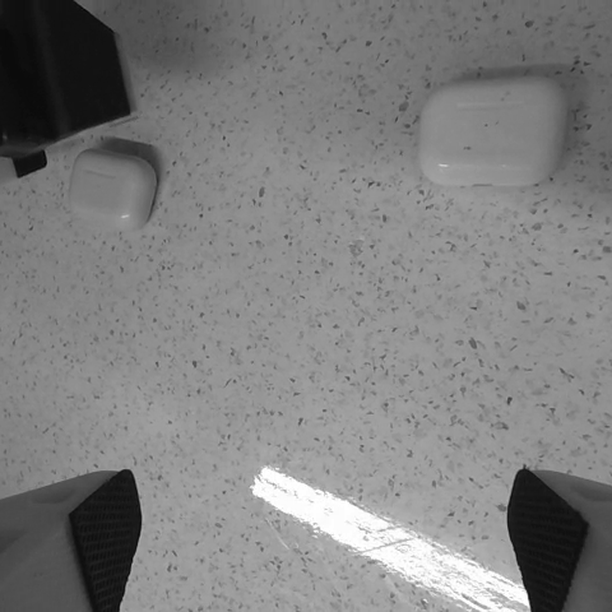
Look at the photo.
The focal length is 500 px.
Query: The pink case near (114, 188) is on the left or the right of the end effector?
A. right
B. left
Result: B. left
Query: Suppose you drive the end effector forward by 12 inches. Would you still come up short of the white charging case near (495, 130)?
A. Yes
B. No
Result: B. No
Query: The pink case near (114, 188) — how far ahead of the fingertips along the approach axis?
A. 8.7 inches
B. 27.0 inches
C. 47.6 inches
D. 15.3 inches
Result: A. 8.7 inches
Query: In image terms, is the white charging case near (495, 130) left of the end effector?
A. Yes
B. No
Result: B. No
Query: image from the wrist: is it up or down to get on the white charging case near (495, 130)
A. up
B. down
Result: A. up
